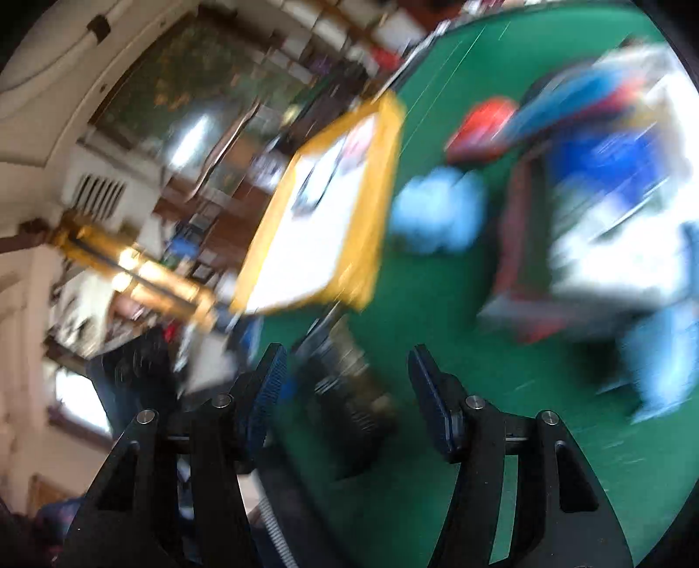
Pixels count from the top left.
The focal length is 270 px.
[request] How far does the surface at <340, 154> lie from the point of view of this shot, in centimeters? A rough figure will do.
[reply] about 36cm
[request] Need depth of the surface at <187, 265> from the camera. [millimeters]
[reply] about 2936mm
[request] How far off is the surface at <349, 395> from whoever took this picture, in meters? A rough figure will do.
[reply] about 0.16m
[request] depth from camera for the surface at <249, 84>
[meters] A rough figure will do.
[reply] about 2.48m
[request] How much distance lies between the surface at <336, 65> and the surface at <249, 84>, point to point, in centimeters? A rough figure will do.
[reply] about 113cm
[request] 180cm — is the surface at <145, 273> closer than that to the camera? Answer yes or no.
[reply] no
